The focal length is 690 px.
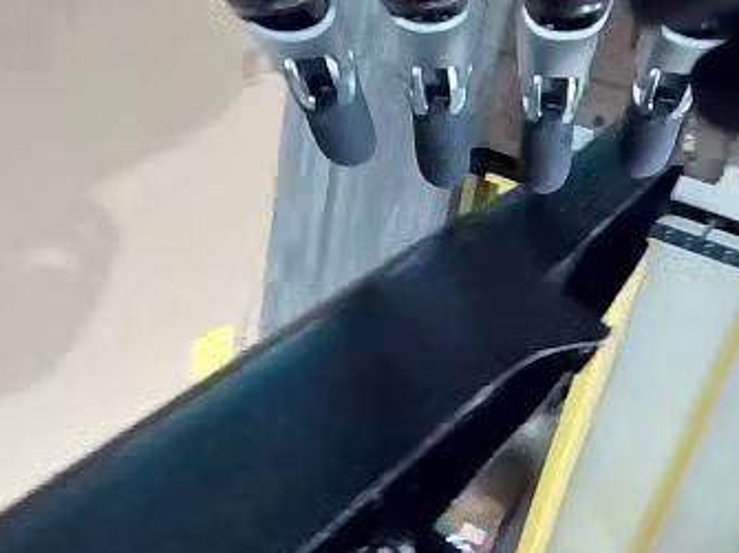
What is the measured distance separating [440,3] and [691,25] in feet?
0.278

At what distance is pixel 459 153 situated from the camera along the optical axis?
19.4 centimetres

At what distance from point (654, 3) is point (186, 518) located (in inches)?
4.42

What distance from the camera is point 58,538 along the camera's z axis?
0.400ft

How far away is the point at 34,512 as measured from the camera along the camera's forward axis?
0.127 meters

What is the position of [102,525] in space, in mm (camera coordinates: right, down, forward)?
(-44, 43, 125)

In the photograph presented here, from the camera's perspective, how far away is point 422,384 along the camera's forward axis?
15.7cm

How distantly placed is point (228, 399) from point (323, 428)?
0.020 meters

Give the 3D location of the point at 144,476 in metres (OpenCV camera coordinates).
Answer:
(-0.040, 0.037, 0.134)

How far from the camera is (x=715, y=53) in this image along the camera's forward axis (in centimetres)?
6.1

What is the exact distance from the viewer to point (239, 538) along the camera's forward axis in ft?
0.421

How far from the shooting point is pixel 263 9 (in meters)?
0.125

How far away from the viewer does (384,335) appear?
6.53 inches

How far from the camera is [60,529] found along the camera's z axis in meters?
0.123

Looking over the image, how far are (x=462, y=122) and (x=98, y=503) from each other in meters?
0.118

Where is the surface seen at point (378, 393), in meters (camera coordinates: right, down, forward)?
(0.002, 0.026, 0.154)
